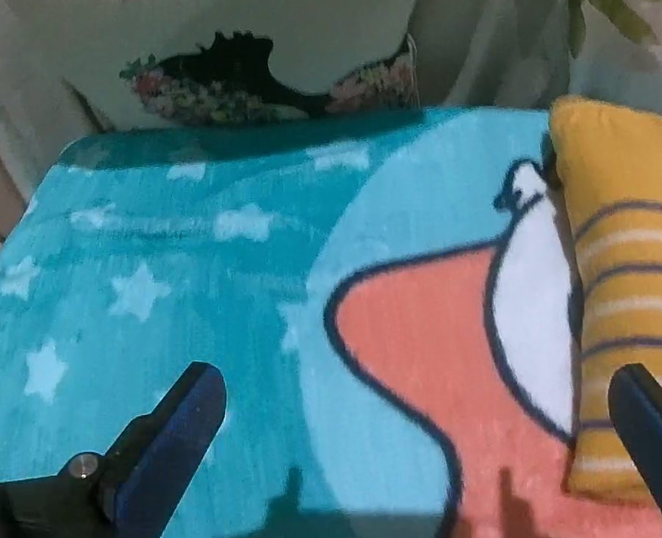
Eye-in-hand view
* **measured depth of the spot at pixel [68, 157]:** 471 millimetres.
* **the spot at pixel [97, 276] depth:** 357 millimetres.
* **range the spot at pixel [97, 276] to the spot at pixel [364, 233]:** 233 millimetres.
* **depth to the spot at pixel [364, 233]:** 329 millimetres.
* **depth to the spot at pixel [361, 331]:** 289 millimetres.
